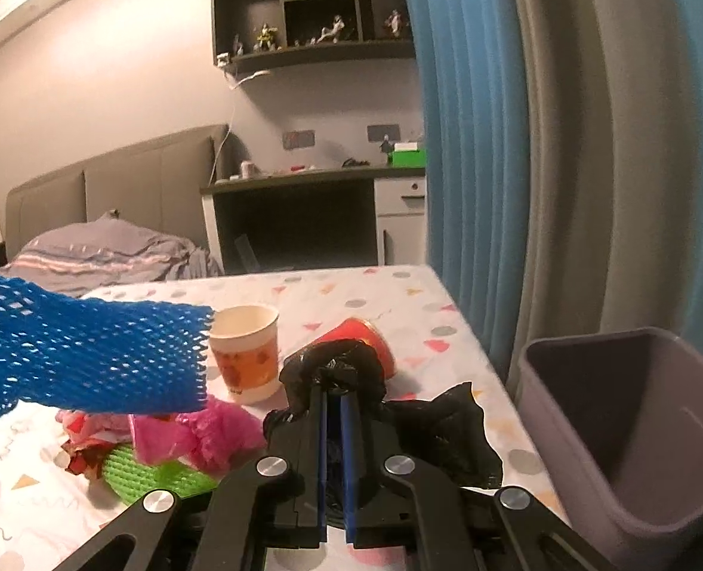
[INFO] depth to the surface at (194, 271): 56.5 inches
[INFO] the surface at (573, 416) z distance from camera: 13.5 inches
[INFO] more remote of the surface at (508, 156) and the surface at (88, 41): The surface at (88, 41)
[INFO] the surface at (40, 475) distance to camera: 8.4 inches
